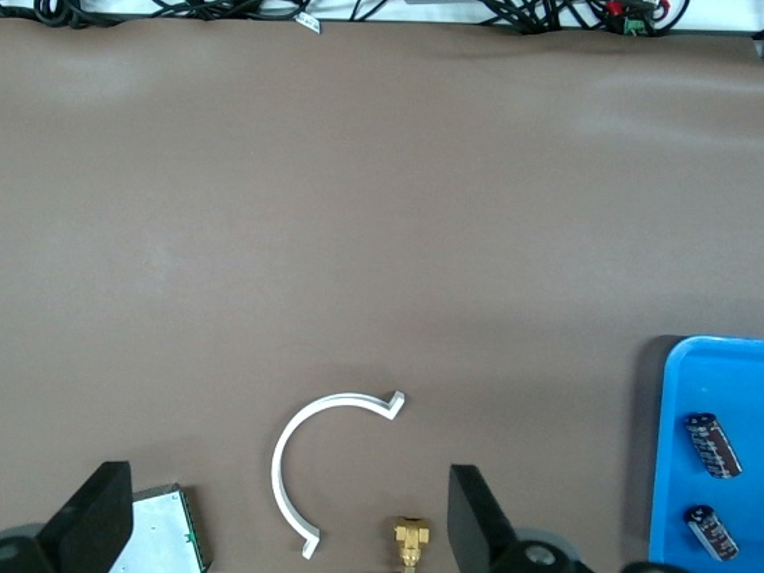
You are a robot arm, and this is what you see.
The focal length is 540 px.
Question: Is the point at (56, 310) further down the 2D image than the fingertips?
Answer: no

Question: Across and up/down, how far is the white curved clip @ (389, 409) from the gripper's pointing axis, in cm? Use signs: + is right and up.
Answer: (+7.8, -9.6)

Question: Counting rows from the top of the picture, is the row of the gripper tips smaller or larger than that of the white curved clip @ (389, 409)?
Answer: larger

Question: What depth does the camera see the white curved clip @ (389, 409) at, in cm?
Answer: 55.9

